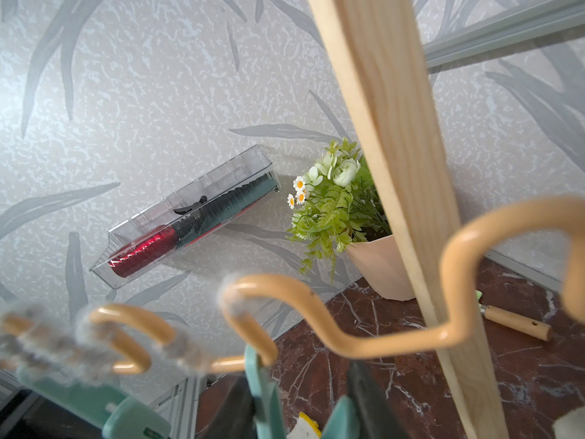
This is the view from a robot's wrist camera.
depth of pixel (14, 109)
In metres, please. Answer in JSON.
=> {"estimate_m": 0.435}
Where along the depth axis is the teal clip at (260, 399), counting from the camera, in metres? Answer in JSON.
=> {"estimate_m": 0.074}
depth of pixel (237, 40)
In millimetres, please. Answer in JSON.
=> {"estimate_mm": 474}
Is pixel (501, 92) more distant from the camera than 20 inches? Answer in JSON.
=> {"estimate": false}
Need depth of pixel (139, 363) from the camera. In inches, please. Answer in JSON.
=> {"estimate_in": 4.0}
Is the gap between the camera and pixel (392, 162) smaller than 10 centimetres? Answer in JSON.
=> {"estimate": true}
